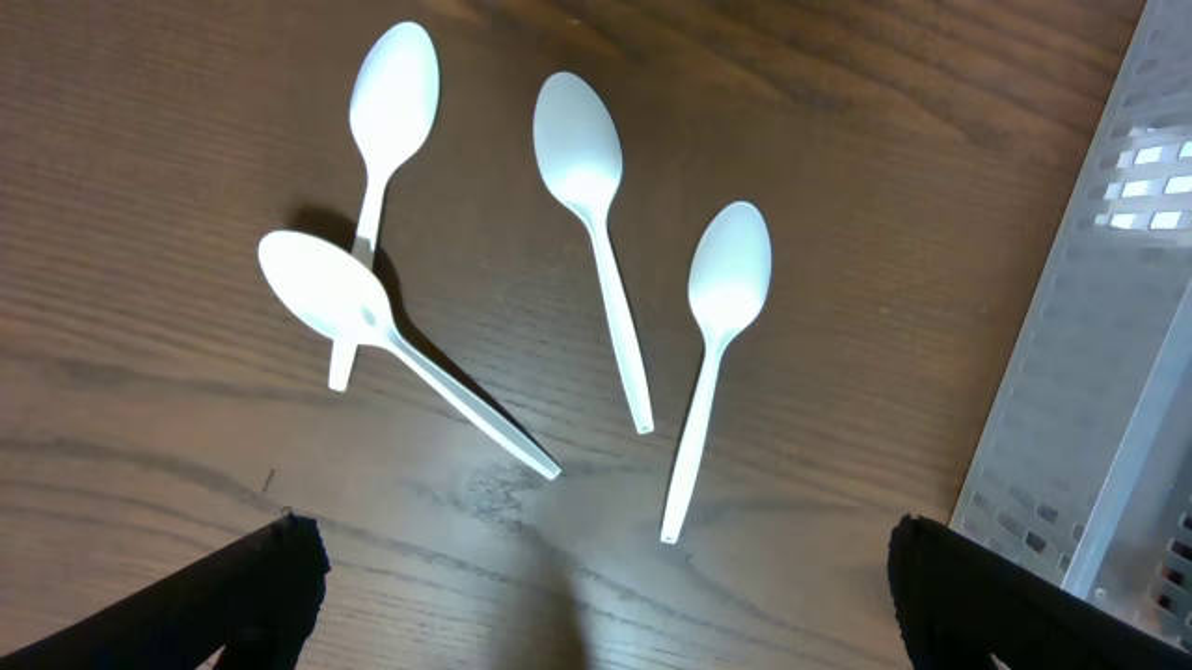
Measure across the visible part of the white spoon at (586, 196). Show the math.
True size: about 15.2 cm
Edges: (562, 74), (628, 402)
Size in the image = sqrt((628 - 562)^2 + (402 - 74)^2) = 335 px
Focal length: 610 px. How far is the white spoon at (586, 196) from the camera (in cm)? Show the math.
Depth = focal length * true size / size in the image = 610 * 15.2 / 335 = 27.7 cm
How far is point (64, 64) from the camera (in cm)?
26.1
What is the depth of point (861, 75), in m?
0.268
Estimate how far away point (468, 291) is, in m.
0.281
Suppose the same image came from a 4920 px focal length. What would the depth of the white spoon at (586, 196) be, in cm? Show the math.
Depth = focal length * true size / size in the image = 4920 * 15.2 / 335 = 223.2 cm
